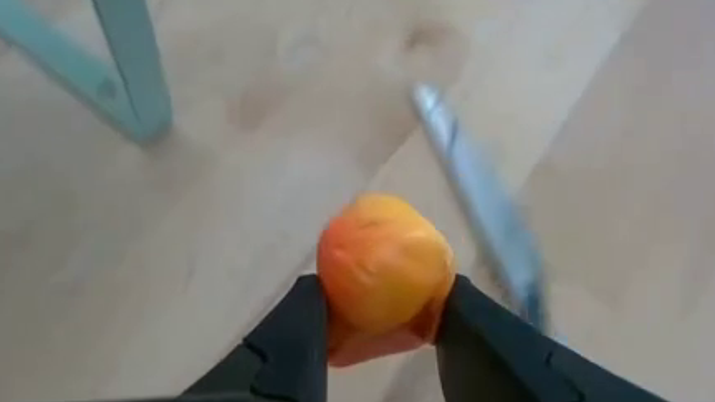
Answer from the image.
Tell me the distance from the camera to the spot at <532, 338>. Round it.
8 cm
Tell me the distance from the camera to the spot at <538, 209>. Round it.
21 cm
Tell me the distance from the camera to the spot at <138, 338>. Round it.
16 cm
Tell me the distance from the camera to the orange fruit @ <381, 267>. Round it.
10 cm
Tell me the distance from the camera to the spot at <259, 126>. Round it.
20 cm
